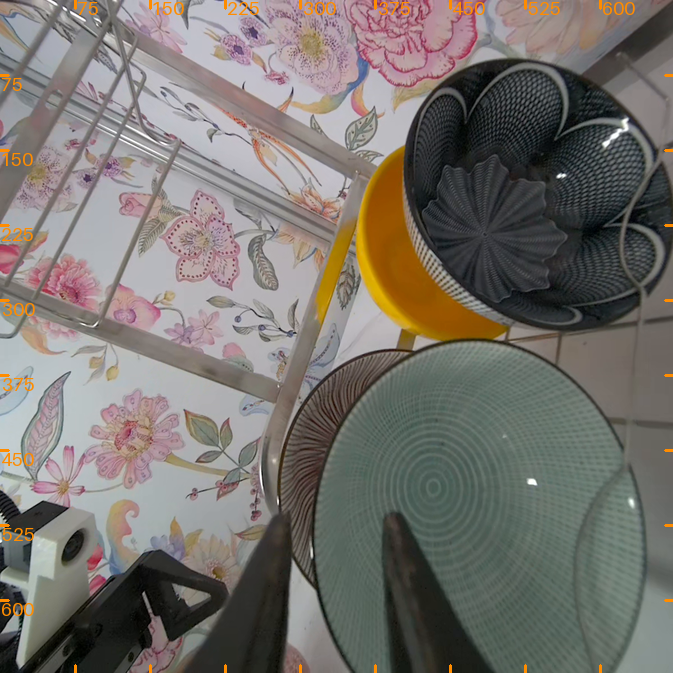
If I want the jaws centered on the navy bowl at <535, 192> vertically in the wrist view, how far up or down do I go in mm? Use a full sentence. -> In the gripper's frame, the navy bowl at <535, 192> sits relative to its pointing line, up or down, at 54 mm up.
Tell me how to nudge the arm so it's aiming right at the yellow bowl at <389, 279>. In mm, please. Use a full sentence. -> Aiming the tool tip at the yellow bowl at <389, 279> without moving forward requires 32 mm to the right and 18 mm up.
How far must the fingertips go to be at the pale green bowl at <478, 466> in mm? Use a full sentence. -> Right now, the pale green bowl at <478, 466> is 89 mm from the gripper tips.
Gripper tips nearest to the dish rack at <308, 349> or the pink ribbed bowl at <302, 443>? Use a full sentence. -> Comparing distances from the fingertips to the dish rack at <308, 349> and to the pink ribbed bowl at <302, 443>, the shorter one belongs to the pink ribbed bowl.
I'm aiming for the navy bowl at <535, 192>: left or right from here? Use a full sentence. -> To reach the navy bowl at <535, 192>, the hand has to go right.
